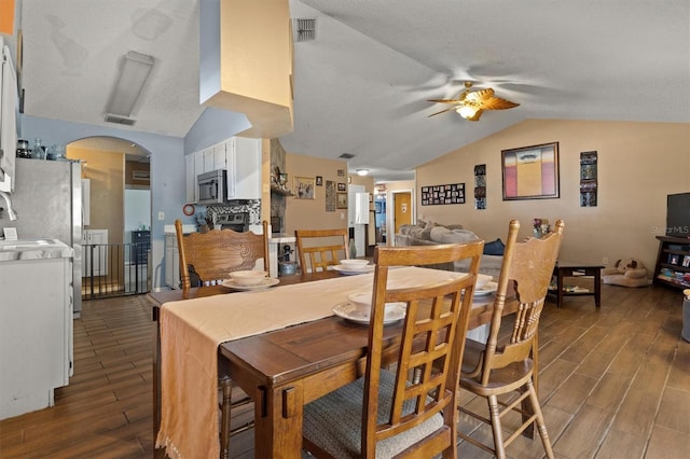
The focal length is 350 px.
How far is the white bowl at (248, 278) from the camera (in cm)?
154.6
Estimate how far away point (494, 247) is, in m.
5.127
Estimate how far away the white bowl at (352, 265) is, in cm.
194.6
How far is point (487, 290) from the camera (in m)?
1.448
